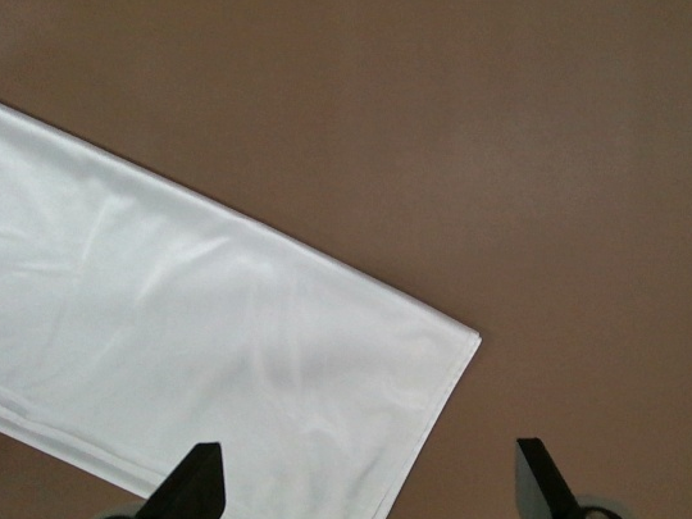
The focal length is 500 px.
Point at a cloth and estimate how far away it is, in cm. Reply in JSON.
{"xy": [163, 324], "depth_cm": 57.6}
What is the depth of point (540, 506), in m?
0.122
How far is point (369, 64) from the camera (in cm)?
54.5
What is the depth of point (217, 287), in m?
0.570
